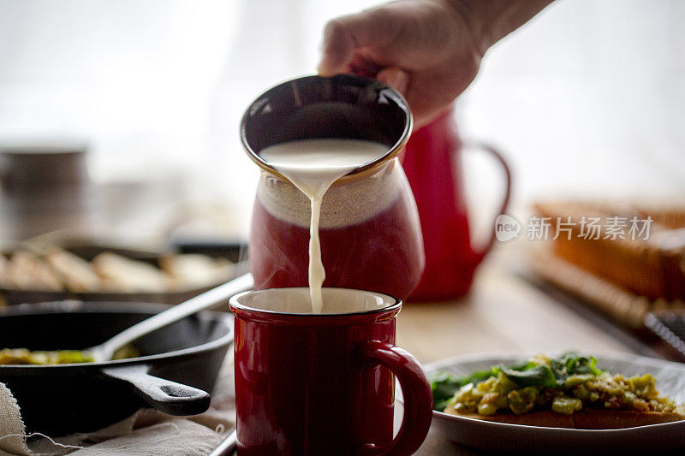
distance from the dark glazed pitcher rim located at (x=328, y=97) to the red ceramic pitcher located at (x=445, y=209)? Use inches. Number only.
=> 16.9
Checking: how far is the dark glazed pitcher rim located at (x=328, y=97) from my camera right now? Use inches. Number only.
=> 23.9
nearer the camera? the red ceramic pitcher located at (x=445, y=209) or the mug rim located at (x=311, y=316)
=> mug rim
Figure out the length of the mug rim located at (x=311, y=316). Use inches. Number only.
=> 3.1
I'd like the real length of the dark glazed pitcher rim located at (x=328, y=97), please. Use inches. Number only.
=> 3.6
